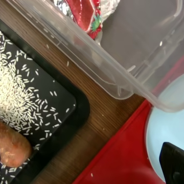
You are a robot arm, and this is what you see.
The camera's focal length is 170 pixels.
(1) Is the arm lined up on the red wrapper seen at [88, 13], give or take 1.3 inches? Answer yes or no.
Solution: No.
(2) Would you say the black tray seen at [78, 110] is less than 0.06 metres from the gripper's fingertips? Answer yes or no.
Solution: No.
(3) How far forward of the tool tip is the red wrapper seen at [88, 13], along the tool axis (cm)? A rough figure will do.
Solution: 13 centimetres.
